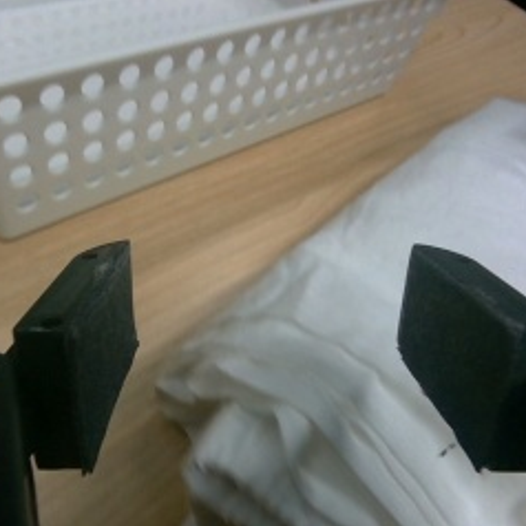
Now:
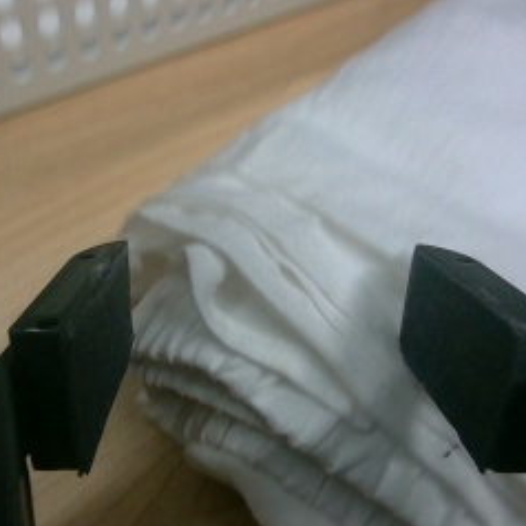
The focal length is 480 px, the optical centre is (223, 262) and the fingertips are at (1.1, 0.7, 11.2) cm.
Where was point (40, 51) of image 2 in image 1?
[81, 173]
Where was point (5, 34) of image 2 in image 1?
[53, 161]
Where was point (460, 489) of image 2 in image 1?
out of view
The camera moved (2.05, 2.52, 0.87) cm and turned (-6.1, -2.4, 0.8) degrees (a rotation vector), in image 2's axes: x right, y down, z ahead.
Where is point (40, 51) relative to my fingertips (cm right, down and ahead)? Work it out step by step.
Match in image 1: (81, 173)
Lens distortion: small
Without the rotation = (81, 173) rotated by (6.1, 2.4, -0.8) degrees = (98, 122)
Disparity in y = 122 − 51 = 71 px
Pixels from centre = 122 − 262 = -140 px
Depth = (focal length × move down − pixels from centre × move ahead) ÷ disparity = (480 × 2.52 − (-140) × 0.87) ÷ 71 = (1209.6 − (-121.8)) ÷ 71 = 1331.4 ÷ 71 = 18.8 cm
Right of the camera = (x − centre x) × depth ÷ focal length = (40 − 223) × 18.8 ÷ 480 = -7.2 cm
Down from the camera = (y − centre y) × depth ÷ focal length = (51 − 262) × 18.8 ÷ 480 = -8.3 cm
From the fingertips = (right, down, depth) − fingertips = (-7.2, -8.3, 18.8) − (1.1, 0.7, 11.2) = (-8.3, -9.0, 7.6) cm
If I closed now, would that point be between the fingertips? no
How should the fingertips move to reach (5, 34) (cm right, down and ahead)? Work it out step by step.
Match in image 1: (53, 161)
Lens distortion: small
Without the rotation = (53, 161) rotated by (6.1, 2.4, -0.8) degrees = (69, 110)
Disparity in y = 110 − 34 = 76 px
Pixels from centre = 110 − 262 = -152 px
Depth = (focal length × move down − pixels from centre × move ahead) ÷ disparity = (480 × 2.52 − (-152) × 0.87) ÷ 76 = (1209.6 − (-132.24)) ÷ 76 = 1341.84 ÷ 76 = 17.7 cm
Right of the camera = (x − centre x) × depth ÷ focal length = (5 − 223) × 17.7 ÷ 480 = -8.0 cm
Down from the camera = (y − centre y) × depth ÷ focal length = (34 − 262) × 17.7 ÷ 480 = -8.4 cm
From the fingertips = (right, down, depth) − fingertips = (-8.0, -8.4, 17.7) − (1.1, 0.7, 11.2) = (-9.1, -9.1, 6.5) cm
If I closed now, would that point be between the fingertips? no
